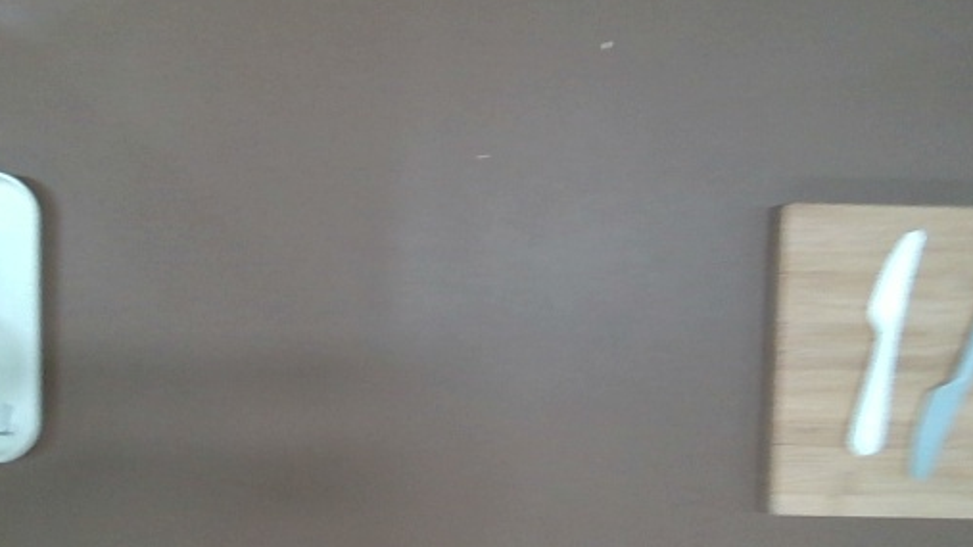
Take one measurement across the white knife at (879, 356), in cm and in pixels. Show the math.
Physical size ≈ 17.1 cm
Opposite edges: (859, 455), (904, 235)
Size in pixels = √((904 − 859)² + (455 − 235)²) = 225 px
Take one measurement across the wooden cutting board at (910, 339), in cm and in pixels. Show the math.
Physical size ≈ 23.5 cm
Opposite edges: (908, 514), (913, 207)
Size in pixels = √((913 − 908)² + (514 − 207)²) = 307 px
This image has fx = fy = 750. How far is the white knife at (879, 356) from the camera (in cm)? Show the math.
Distance = focal length × physical size ÷ size in pixels = 750 × 17.1 ÷ 225 = 57.0 cm
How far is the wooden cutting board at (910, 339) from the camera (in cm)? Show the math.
Distance = focal length × physical size ÷ size in pixels = 750 × 23.5 ÷ 307 = 57.4 cm
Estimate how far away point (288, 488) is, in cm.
57.5
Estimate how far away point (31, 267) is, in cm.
56.3
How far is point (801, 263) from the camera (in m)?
0.559
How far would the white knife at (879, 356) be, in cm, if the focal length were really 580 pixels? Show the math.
Distance = focal length × physical size ÷ size in pixels = 580 × 17.1 ÷ 225 = 44.1 cm
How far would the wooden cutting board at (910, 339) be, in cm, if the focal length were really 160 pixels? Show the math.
Distance = focal length × physical size ÷ size in pixels = 160 × 23.5 ÷ 307 = 12.2 cm
